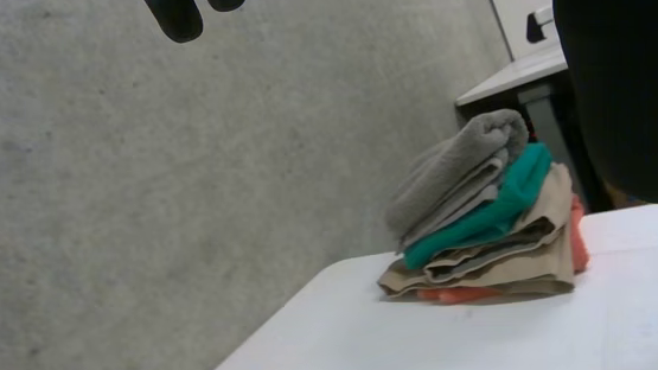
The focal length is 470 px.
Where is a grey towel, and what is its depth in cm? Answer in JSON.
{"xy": [457, 177], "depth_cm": 57.9}
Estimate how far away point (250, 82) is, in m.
0.928
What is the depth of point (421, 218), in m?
0.624
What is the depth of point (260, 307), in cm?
79.7
